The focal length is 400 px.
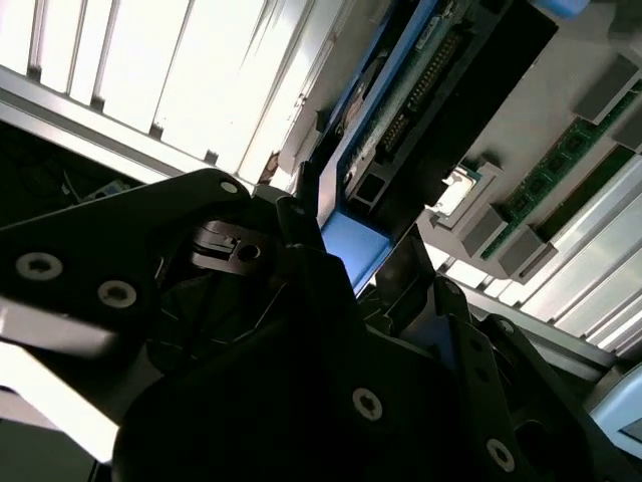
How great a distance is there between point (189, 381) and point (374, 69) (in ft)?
0.531

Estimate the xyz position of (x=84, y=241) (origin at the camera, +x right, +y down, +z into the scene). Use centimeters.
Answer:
(-4.3, 0.0, 7.2)

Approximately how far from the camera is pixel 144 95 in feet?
0.831

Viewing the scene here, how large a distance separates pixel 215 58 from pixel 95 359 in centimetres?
22.2

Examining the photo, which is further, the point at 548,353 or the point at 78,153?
the point at 548,353

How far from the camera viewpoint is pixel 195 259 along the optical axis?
0.101m

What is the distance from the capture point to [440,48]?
10.1 cm

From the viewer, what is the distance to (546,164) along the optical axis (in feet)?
0.844

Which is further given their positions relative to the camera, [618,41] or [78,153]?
[78,153]

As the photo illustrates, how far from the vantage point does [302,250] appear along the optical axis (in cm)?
9.6

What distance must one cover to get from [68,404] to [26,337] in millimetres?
12

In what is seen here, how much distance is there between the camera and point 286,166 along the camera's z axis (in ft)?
0.887

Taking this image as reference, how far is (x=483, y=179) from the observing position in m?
0.262

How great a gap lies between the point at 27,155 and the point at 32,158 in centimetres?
1.4

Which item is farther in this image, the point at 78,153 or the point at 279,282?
the point at 78,153

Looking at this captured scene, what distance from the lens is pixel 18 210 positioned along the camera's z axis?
1196 millimetres

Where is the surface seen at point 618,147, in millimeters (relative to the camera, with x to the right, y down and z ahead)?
(194, -60, 255)

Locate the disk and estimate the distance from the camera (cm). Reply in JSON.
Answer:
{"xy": [401, 95], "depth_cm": 11.2}
